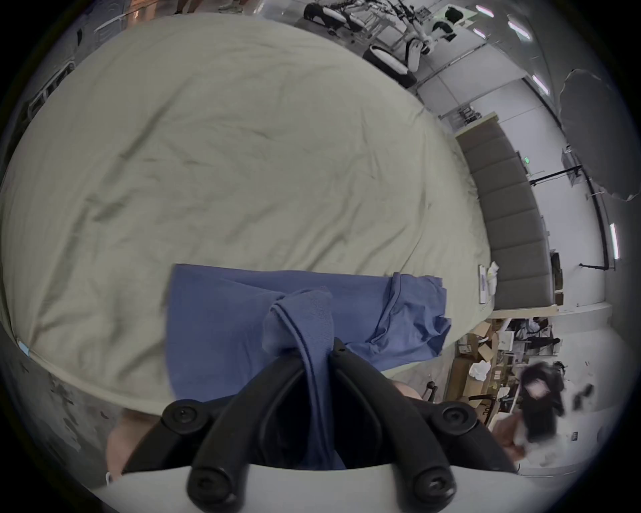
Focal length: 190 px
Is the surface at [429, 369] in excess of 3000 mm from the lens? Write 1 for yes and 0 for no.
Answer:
0
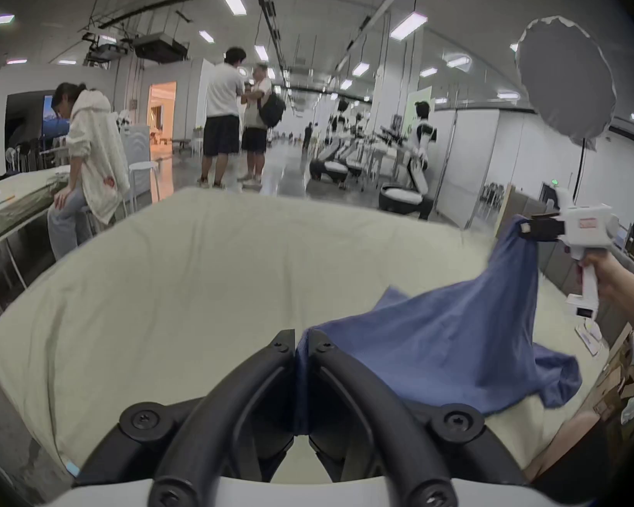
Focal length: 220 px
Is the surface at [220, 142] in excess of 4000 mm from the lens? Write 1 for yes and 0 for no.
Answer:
0
